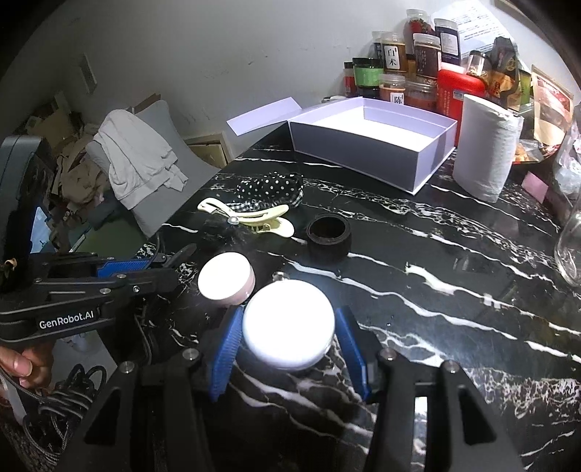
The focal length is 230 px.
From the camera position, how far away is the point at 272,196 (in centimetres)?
24.3

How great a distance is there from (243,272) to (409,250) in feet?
0.510

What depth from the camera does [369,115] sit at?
1.447 ft

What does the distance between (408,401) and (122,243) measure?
107.0 cm

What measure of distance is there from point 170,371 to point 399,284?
177 mm

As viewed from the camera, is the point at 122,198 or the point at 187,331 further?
the point at 122,198

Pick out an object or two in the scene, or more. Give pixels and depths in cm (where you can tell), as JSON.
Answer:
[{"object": "black ring-shaped cup", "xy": [329, 236]}, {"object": "open white box", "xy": [367, 145], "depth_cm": 26.0}, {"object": "paper towel roll", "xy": [486, 149]}, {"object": "round white jar", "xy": [288, 328], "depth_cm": 10.0}, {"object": "cream hair clip", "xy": [250, 218], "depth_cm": 23.3}, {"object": "polka-dot bow", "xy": [270, 189], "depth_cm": 23.5}]

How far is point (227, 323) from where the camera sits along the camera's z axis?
0.094 metres

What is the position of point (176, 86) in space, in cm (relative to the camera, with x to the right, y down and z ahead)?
(-54.5, -74.2, 80.9)

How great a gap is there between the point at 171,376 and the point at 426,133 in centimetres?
50.5

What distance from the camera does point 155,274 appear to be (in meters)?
0.139

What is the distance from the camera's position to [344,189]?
27.9 centimetres

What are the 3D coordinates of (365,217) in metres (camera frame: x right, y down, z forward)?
(0.082, -0.020, 0.236)

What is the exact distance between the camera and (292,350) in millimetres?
95

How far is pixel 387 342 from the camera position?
14.1 cm

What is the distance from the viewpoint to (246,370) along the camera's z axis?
0.477 ft

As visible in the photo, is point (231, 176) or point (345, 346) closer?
point (345, 346)
